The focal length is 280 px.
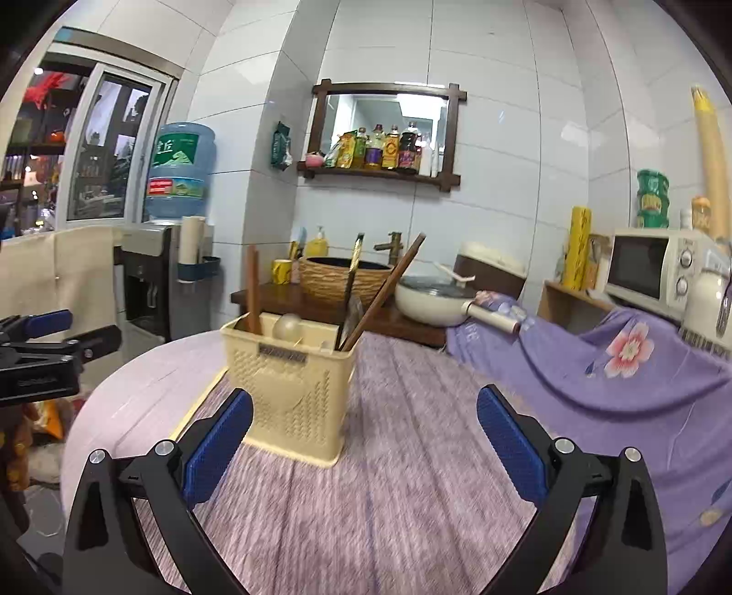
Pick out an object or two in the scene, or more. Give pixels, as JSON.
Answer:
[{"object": "purple flowered cover", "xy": [618, 366]}, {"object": "microwave", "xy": [659, 270]}]

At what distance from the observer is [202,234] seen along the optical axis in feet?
2.76

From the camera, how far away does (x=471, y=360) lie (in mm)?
792

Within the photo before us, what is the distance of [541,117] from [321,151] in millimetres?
1152

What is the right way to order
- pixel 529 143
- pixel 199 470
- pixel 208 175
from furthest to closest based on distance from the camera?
pixel 529 143 > pixel 208 175 > pixel 199 470

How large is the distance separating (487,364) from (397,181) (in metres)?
0.90

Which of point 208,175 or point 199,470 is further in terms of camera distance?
point 208,175

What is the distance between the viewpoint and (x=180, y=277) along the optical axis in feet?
2.75

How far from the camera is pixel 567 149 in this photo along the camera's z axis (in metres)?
0.96

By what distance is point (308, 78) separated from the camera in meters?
1.06

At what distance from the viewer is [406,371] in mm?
569

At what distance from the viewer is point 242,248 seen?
1009 mm

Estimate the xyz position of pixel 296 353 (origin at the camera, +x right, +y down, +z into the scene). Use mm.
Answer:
(-66, 42, 257)

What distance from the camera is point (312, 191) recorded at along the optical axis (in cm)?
129.6

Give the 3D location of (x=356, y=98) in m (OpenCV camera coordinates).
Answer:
(-0.050, -1.072, 1.144)

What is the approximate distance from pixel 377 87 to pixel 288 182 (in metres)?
0.66

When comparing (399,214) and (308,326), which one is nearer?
(308,326)

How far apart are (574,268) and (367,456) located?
3.712 ft
